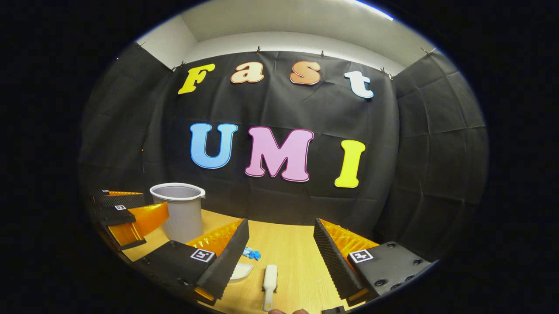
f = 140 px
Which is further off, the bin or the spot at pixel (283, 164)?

the spot at pixel (283, 164)

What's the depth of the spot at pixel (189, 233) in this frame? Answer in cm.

approx. 32.9 cm

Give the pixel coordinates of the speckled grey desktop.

not in frame

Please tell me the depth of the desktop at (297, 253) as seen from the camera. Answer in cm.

approx. 42.4 cm

